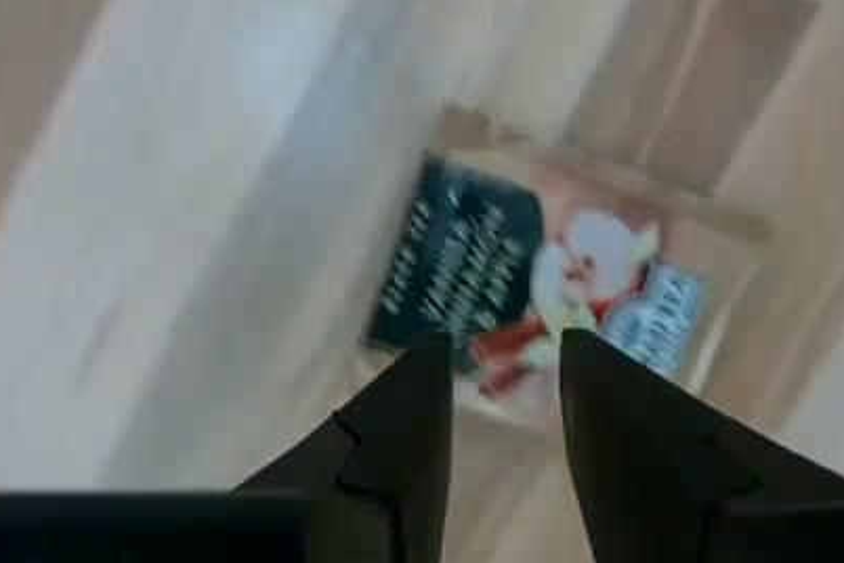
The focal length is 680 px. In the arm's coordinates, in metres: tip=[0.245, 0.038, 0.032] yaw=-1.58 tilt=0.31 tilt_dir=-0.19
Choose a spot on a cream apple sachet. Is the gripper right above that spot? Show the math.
Cream apple sachet: pixel (551, 246)
Where the gripper would land: (485, 325)
Gap right in the image: about 0.014 m
Gap up in the image: about 0.017 m
Image right, in the arm's axes = (cos(yaw), sin(yaw)) = (cos(-1.58), sin(-1.58)) = (-0.009, -1.000)
Image up, in the arm's axes = (-sin(yaw), cos(yaw)) = (1.000, -0.009)
Move = gap right * image right + gap up * image up = 0.014 * (-0.009, -1.000) + 0.017 * (1.000, -0.009) = (0.017, -0.014) m
Goal = tip + move = (0.245, 0.038) + (0.017, -0.014) = (0.262, 0.024) m
Length of the move = sqrt(0.017^2 + (-0.014)^2) = 0.022 m
Lined up (within 0.02 m)? 0.022 >= 0.02, so no
